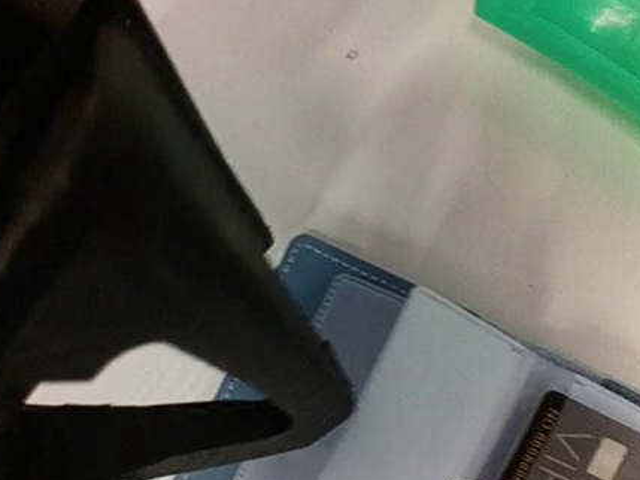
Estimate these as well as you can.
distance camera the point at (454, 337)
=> 136 mm
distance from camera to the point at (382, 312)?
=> 141 mm
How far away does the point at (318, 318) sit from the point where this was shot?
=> 144 mm
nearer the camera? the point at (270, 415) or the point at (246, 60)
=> the point at (270, 415)
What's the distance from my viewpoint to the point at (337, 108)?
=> 164 mm
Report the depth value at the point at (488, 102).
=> 155 mm
